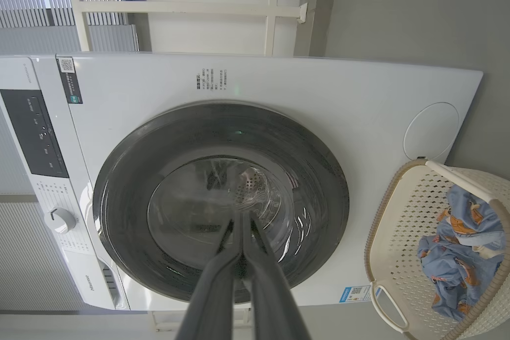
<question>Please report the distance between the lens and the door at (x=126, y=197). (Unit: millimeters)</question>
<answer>432 millimeters</answer>
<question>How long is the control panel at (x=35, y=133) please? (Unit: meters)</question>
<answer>0.146 meters</answer>
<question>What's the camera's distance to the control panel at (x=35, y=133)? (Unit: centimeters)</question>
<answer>38.9 centimeters</answer>
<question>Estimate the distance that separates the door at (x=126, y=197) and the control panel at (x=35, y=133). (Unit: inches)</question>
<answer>6.9 inches</answer>
